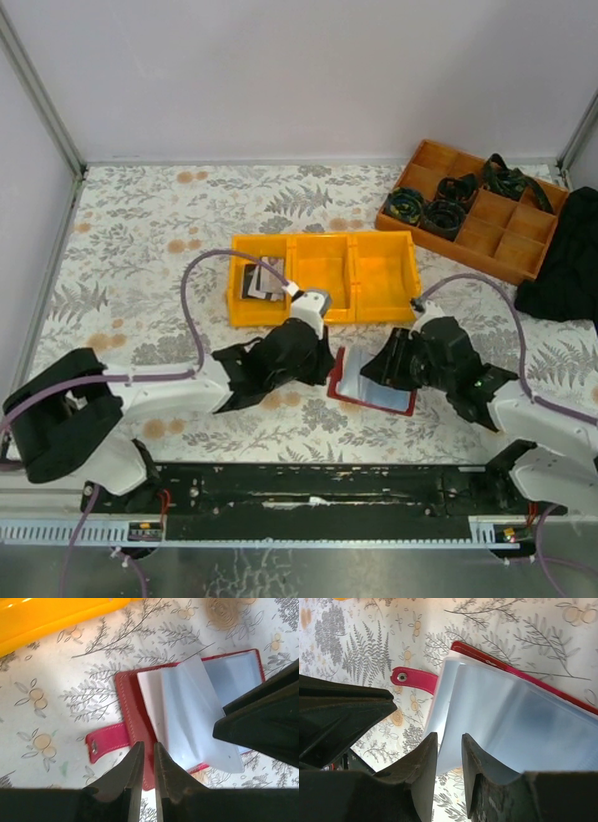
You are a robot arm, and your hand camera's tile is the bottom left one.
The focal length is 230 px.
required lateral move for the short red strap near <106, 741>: left
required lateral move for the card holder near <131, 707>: left
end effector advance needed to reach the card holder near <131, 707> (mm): 52
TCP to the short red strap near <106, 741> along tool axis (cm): 2.8
